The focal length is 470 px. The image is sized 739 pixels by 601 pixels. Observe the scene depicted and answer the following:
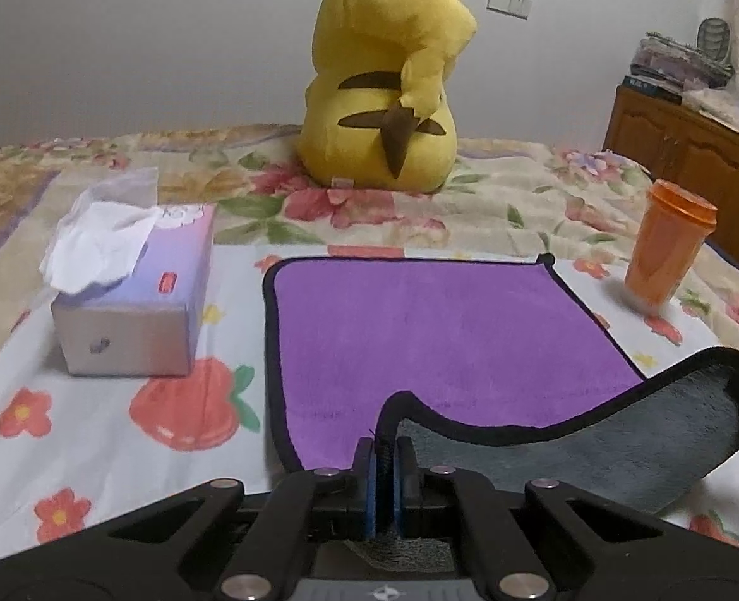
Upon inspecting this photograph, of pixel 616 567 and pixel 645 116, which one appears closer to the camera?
pixel 616 567

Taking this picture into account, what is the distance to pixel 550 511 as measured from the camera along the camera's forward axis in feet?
0.245

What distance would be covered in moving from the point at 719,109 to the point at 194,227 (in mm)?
1692

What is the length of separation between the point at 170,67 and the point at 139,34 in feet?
0.566

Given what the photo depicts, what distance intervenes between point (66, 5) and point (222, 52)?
0.613 meters

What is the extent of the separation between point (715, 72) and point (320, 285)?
190.6 centimetres

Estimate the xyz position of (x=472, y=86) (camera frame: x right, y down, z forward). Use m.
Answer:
(0.371, -0.804, 1.593)

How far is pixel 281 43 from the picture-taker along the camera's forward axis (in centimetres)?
137.2

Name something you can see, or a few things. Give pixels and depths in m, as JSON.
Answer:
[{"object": "yellow plush toy", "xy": [385, 92], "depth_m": 0.591}, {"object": "orange cup", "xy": [667, 249], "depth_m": 0.397}, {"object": "purple towel", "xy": [436, 333], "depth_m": 0.348}, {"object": "grey underside", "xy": [623, 440], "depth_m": 0.222}, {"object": "floral bedsheet", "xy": [67, 440], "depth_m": 0.217}, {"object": "tissue box", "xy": [138, 306], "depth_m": 0.247}]

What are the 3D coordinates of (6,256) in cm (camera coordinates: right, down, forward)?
(-38.0, -5.6, 38.2)

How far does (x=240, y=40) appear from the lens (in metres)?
1.337

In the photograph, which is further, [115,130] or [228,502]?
[115,130]

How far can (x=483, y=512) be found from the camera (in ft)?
0.255

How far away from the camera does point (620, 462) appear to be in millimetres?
218

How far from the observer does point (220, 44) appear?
4.359 feet

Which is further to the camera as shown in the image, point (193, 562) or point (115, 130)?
point (115, 130)

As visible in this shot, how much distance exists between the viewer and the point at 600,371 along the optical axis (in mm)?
333

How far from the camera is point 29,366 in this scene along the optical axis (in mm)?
253
